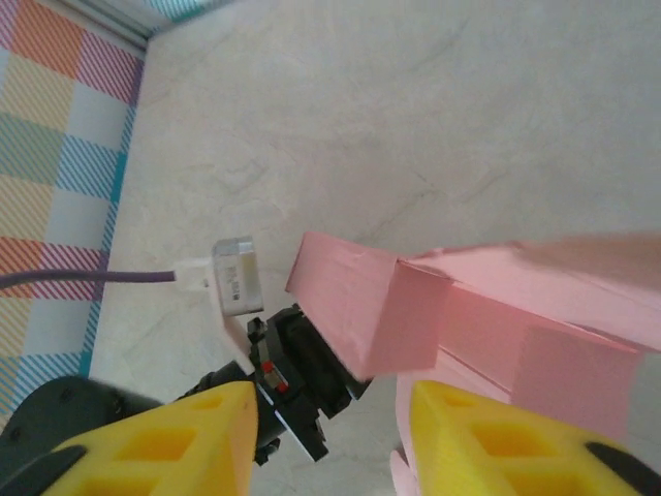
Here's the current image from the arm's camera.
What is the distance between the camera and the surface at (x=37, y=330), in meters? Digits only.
0.620
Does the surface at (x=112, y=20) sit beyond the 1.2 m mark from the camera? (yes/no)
no
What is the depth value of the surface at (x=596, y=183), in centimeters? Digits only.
27.3
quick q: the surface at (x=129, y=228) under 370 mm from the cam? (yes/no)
no
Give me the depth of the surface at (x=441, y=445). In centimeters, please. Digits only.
7.0
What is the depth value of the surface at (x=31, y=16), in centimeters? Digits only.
58.9
